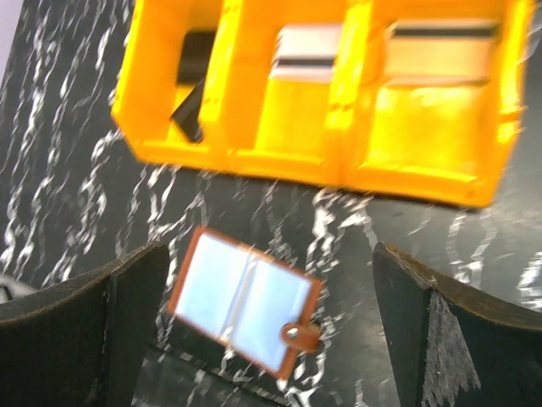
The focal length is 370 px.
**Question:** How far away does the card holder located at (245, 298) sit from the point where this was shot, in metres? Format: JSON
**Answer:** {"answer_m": 0.376}

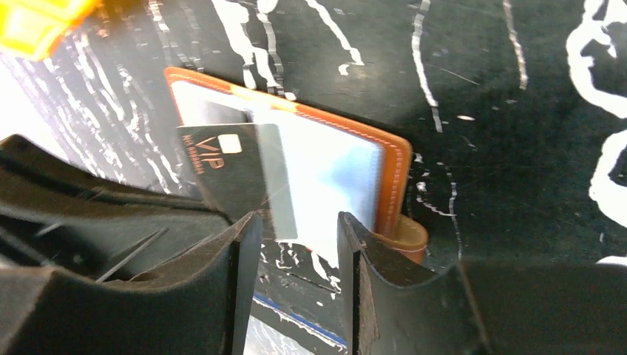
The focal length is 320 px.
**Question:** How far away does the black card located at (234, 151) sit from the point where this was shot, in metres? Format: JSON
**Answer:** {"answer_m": 0.167}

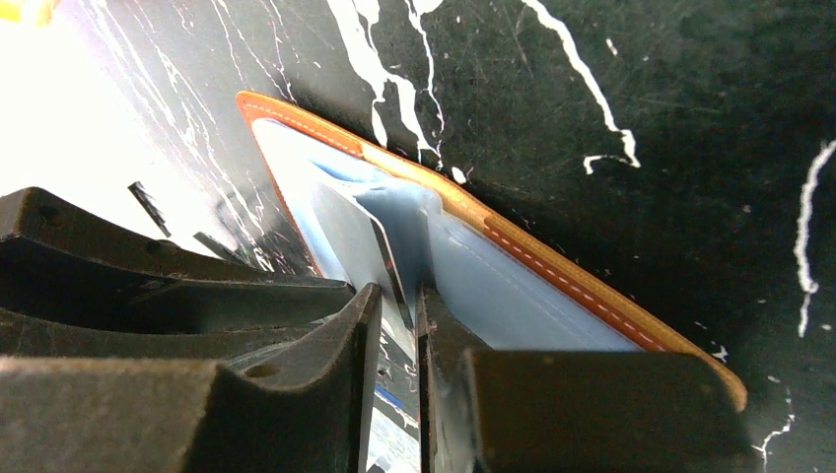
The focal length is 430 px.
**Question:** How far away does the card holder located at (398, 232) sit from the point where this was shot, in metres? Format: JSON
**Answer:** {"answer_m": 0.125}

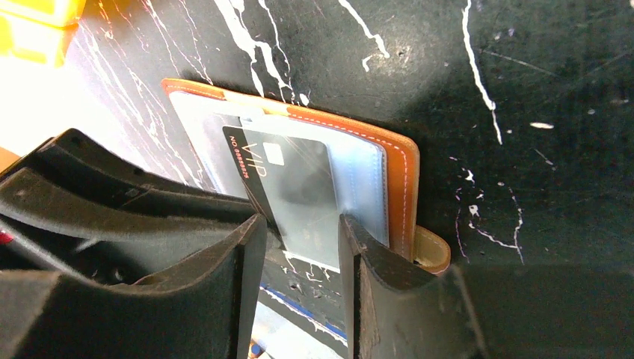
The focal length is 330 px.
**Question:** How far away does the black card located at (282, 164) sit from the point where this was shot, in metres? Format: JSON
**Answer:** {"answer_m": 0.145}

